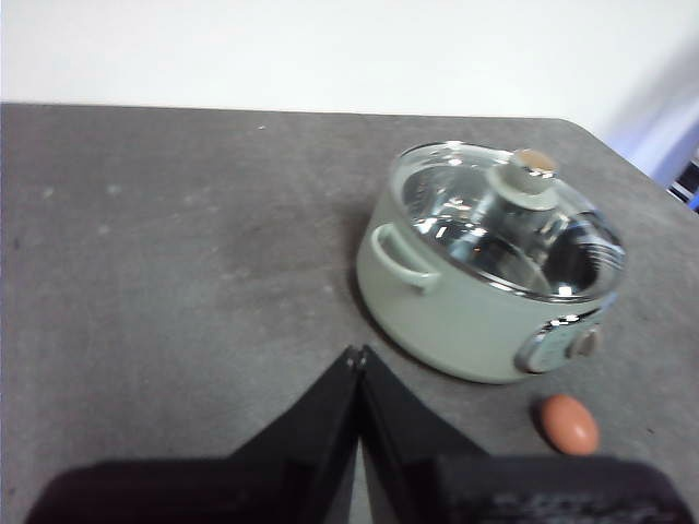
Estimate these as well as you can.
- How far are the gripper fingertips from the egg seen at [569, 425]?
[1] 219 mm [2] 384 mm
- [2]
